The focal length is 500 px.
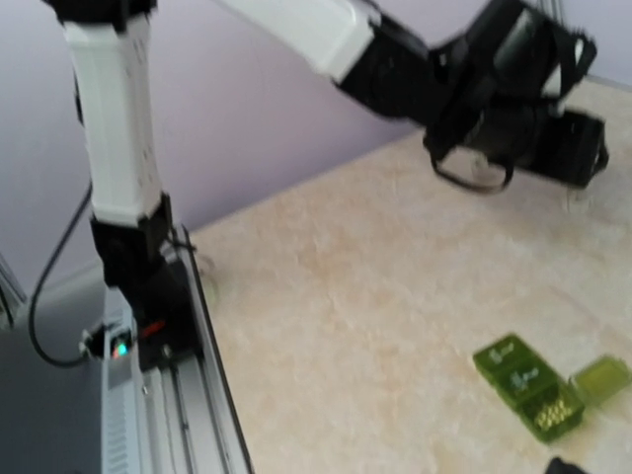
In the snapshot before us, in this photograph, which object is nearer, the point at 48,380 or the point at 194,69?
the point at 48,380

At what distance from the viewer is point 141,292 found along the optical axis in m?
0.53

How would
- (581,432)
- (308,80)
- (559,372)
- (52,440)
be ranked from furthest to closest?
1. (308,80)
2. (52,440)
3. (559,372)
4. (581,432)

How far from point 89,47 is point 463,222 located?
16.31 inches

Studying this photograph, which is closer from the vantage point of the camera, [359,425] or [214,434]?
[359,425]

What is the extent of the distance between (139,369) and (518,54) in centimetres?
45.4

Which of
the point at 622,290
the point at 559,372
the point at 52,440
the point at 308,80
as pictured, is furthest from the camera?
the point at 308,80

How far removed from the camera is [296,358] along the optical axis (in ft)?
1.50

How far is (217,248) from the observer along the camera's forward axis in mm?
676

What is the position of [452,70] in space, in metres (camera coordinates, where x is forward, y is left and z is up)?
(0.350, -0.103, 0.122)

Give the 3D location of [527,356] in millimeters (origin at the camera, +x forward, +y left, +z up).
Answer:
(346, -158, -87)

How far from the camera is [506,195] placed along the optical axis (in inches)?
22.33

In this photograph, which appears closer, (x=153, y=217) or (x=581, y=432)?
(x=581, y=432)

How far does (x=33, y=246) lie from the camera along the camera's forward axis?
0.71 m

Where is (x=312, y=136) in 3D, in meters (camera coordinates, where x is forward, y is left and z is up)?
(0.786, -0.002, 0.159)

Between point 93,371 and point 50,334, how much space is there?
0.14 metres

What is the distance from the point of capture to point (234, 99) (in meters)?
0.72

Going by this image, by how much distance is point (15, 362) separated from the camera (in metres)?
0.58

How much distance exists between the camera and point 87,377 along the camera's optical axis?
1.698 feet

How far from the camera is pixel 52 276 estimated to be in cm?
73.2

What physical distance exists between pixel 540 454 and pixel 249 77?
60.8 cm

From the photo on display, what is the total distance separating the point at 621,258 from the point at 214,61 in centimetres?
56.8

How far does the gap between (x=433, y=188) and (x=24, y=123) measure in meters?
0.56
